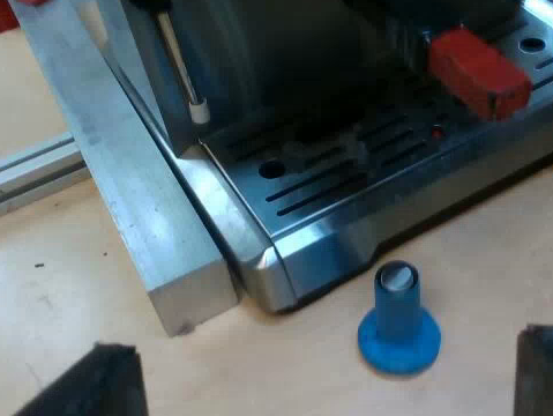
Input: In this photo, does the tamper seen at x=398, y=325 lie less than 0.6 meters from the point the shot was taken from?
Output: Yep.
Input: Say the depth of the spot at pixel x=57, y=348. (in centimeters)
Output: 47.0 centimeters.
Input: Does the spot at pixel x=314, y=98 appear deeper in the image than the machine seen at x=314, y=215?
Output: Yep.
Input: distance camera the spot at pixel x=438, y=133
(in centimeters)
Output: 47.7 centimeters.
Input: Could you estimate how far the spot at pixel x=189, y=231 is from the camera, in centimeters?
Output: 45.4 centimeters.
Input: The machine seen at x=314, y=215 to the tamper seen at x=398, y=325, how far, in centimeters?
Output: 9.0 centimeters.
